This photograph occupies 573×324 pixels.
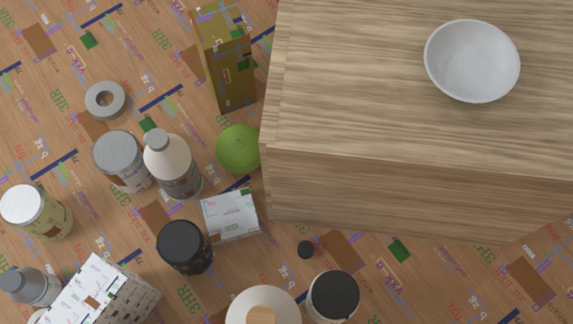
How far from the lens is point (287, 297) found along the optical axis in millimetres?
624

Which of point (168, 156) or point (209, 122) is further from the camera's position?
point (209, 122)

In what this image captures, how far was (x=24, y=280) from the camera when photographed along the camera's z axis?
0.750m

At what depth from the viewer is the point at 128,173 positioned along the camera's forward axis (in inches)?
32.45

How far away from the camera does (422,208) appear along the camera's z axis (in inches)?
28.22

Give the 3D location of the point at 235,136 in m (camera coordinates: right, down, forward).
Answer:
(-0.081, -0.040, 0.868)

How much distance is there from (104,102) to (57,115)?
8.5cm

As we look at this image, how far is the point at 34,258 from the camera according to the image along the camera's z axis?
87.8cm

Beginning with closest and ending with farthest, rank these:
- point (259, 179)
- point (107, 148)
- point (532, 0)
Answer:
point (532, 0) < point (107, 148) < point (259, 179)

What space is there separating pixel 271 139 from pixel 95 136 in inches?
19.41

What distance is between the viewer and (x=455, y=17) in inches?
24.59

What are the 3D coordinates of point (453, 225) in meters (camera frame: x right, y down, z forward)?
(0.241, 0.092, 0.782)

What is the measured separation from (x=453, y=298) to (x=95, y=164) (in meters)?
0.590

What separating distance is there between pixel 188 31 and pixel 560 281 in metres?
0.774

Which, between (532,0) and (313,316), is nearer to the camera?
(532,0)

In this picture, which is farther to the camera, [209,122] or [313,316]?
[209,122]

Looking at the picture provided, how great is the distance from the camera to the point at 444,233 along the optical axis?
0.830 m

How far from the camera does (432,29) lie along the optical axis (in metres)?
0.619

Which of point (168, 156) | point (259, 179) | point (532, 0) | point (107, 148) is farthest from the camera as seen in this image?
point (259, 179)

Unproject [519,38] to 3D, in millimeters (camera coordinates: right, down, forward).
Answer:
(264, -140, 615)

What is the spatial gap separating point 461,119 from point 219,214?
435 mm

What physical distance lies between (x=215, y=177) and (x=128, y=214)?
156mm

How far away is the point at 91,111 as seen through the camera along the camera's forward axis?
3.100 ft
